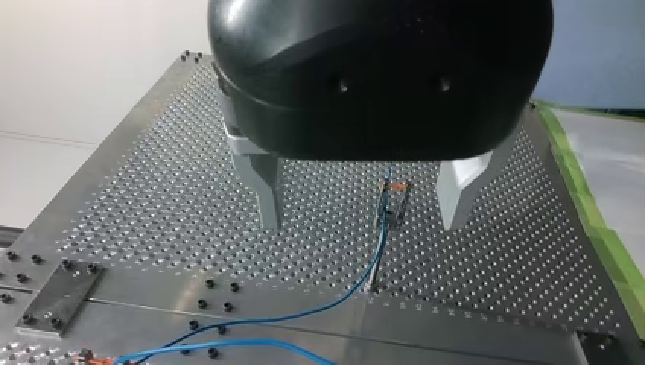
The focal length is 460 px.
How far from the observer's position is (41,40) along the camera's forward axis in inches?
62.34

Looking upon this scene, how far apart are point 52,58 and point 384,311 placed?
1612 millimetres

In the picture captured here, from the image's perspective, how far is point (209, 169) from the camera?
2.434ft

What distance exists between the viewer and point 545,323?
1.871ft

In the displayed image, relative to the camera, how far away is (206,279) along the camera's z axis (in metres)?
0.568

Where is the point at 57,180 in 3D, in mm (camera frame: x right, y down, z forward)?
(-1006, -62, 1724)

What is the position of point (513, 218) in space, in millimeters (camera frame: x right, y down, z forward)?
(290, 33, 725)

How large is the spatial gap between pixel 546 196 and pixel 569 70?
1.485 feet

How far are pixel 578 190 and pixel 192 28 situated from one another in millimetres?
1239

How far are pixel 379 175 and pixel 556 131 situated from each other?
44.2 cm

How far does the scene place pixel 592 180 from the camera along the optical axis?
842 mm

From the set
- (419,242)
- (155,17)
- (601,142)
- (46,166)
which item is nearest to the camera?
(419,242)

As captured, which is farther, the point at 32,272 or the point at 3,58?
the point at 3,58

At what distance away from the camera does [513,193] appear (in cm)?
77.7

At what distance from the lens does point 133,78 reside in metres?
1.647

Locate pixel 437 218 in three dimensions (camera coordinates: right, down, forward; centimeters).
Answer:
(16.7, 3.2, 70.5)

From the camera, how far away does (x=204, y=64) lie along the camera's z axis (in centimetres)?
104.5

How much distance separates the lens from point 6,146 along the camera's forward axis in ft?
6.067

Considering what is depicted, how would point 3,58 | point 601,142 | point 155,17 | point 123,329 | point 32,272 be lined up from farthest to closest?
point 3,58 > point 155,17 > point 601,142 > point 32,272 > point 123,329

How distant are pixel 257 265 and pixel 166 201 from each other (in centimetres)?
18.3

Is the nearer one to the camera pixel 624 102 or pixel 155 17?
pixel 624 102

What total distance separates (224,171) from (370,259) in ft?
0.931

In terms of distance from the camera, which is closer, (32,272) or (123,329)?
(123,329)
